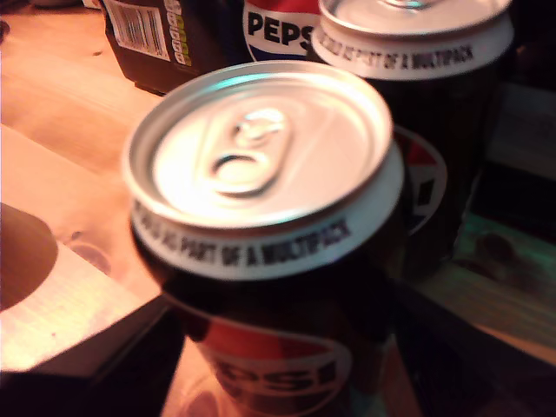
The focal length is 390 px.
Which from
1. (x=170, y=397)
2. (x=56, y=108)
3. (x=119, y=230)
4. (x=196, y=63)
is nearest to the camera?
(x=170, y=397)

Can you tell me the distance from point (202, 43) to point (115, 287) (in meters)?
0.154

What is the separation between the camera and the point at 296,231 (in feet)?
0.219

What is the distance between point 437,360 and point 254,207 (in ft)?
0.213

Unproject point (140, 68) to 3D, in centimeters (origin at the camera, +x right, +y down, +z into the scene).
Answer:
(-11.1, -11.0, 30.6)

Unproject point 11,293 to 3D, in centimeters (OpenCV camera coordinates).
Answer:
(-14.0, 4.2, 20.2)

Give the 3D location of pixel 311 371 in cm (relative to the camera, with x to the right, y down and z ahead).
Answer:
(0.6, 3.8, 9.2)

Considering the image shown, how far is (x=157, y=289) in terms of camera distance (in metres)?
0.194

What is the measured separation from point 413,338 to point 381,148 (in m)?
0.063

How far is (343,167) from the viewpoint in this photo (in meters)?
0.072

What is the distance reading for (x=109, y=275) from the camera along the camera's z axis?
0.202 m

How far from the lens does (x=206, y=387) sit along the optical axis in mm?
159

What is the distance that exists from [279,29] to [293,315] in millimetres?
173

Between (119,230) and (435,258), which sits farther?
(119,230)

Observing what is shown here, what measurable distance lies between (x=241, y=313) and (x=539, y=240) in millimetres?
170

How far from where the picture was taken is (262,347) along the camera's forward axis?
8.2 centimetres

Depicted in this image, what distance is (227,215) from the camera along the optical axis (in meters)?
0.068

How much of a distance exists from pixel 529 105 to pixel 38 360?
0.231 meters

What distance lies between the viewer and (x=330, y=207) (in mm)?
67

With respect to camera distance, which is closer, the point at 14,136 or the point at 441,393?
the point at 441,393

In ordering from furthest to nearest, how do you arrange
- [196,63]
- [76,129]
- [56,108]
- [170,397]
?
[56,108] > [76,129] > [196,63] > [170,397]

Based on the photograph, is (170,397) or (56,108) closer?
(170,397)

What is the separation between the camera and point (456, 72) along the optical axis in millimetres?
105
